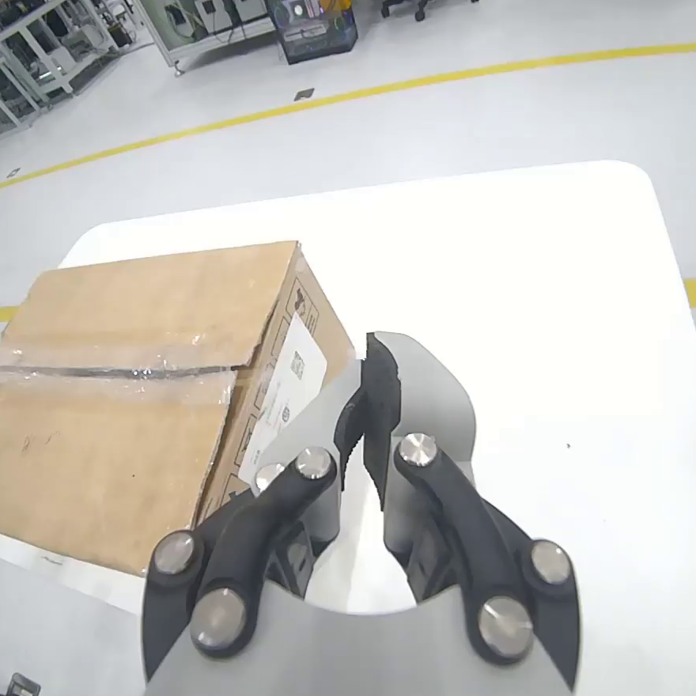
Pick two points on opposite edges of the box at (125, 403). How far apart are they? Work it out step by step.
Physical size ≈ 25.5 cm
Opposite edges: (17, 538), (253, 246)
Size in the image = √((253 - 17)² + (538 - 246)²) = 375 px
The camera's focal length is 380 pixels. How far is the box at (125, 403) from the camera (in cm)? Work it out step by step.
Depth = focal length × physical size / size in the image = 380 × 25.5 / 375 = 25.8 cm
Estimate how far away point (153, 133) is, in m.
2.561
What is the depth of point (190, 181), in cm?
205.5
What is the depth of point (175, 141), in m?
2.388
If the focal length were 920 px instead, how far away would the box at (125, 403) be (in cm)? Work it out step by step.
Depth = focal length × physical size / size in the image = 920 × 25.5 / 375 = 62.6 cm
